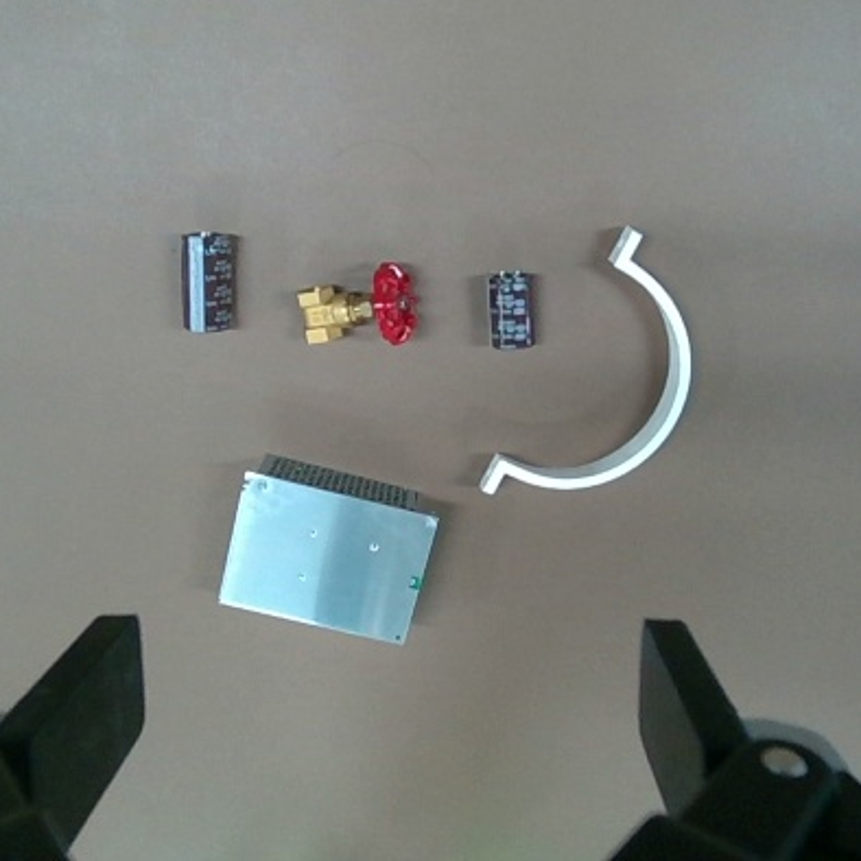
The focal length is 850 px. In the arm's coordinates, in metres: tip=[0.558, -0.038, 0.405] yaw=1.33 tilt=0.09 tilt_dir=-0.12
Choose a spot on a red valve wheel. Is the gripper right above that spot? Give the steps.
Red valve wheel: at (396, 304)
Going straight down, the gripper lands at: (422, 328)
Error right in the picture ≈ -0.015 m
Error up in the picture ≈ 0.023 m
Picture right, in the arm's axes = (cos(yaw), sin(yaw)) = (cos(1.33), sin(1.33)) = (0.238, 0.971)
Picture up, in the arm's axes = (-sin(yaw), cos(yaw)) = (-0.971, 0.238)
Move = error right × picture right + error up × picture up = -0.015 × (0.238, 0.971) + 0.023 × (-0.971, 0.238) = (-0.026, -0.009) m
Target = tip + move = (0.558, -0.038) + (-0.026, -0.009) = (0.532, -0.047) m
Distance to move = √((-0.026)² + (-0.009)²) = 0.028 m
Lined up (within 0.02 m)? 0.028 ≥ 0.02, so no
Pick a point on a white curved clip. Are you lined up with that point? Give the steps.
White curved clip: at (647, 440)
Going straight down, the gripper lands at: (422, 328)
Error right in the picture ≈ 0.149 m
Error up in the picture ≈ -0.074 m
Picture right, in the arm's axes = (cos(yaw), sin(yaw)) = (cos(1.33), sin(1.33)) = (0.238, 0.971)
Picture up, in the arm's axes = (-sin(yaw), cos(yaw)) = (-0.971, 0.238)
Move = error right × picture right + error up × picture up = 0.149 × (0.238, 0.971) + (-0.074) × (-0.971, 0.238) = (0.107, 0.127) m
Target = tip + move = (0.558, -0.038) + (0.107, 0.127) = (0.665, 0.089) m
Distance to move = √(0.107² + 0.127²) = 0.166 m
Lined up (within 0.02 m)? 0.166 ≥ 0.02, so no
